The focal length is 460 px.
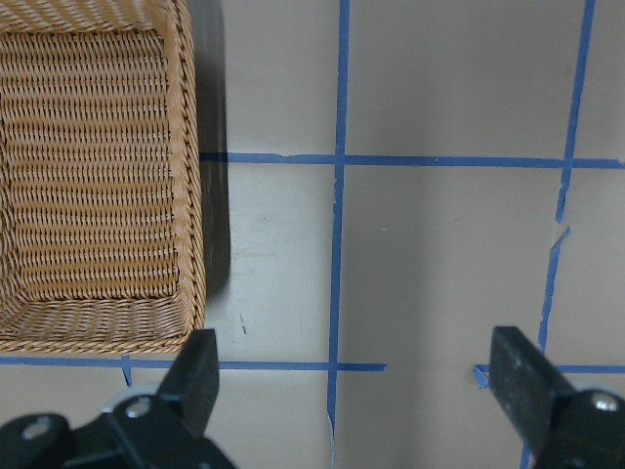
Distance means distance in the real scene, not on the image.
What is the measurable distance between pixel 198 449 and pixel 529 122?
1.550 ft

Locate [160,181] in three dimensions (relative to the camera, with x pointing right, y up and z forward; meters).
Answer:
(-0.161, 0.052, 0.461)

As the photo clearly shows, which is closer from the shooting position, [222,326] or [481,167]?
[481,167]

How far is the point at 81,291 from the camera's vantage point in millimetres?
484

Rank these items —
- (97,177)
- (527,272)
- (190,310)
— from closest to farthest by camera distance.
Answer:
(190,310) < (97,177) < (527,272)

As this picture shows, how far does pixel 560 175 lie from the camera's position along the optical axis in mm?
476

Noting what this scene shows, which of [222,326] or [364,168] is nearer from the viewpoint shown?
[364,168]

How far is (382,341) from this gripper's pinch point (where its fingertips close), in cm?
36.8

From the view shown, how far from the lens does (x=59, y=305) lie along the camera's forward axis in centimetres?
48.1

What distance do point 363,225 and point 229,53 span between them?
0.218 m

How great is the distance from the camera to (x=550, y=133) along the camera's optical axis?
466 millimetres

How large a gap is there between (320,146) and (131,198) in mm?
200

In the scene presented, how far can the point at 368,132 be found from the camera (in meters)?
0.463

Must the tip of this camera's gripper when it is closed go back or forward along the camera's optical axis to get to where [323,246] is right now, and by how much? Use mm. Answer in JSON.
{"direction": "forward", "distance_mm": 329}

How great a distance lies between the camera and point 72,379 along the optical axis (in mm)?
518

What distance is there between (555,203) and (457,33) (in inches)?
7.99

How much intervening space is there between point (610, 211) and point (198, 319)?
440mm

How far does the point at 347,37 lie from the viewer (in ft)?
1.454

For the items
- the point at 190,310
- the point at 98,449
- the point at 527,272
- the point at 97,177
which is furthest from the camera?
the point at 527,272

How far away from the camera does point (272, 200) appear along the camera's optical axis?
476mm

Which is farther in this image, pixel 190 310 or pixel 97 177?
pixel 97 177

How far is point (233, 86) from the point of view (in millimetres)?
451

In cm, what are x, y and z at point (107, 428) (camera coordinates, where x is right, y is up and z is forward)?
(-4.5, -4.2, 9.7)

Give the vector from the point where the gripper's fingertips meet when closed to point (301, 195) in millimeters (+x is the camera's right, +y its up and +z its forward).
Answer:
(-31, 77, 317)

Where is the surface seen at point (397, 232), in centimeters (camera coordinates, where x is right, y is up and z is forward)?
(8.2, 0.1, 48.6)

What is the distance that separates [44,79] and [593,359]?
2.145 feet

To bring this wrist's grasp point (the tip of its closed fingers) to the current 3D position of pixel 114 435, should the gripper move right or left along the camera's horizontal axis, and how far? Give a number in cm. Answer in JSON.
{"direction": "left", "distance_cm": 5.4}
